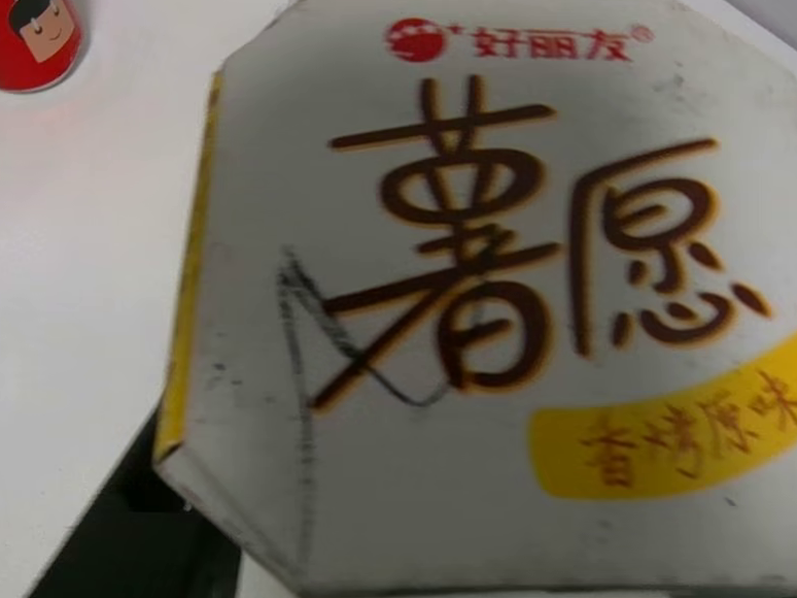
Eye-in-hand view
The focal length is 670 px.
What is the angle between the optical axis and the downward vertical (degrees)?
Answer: 25°
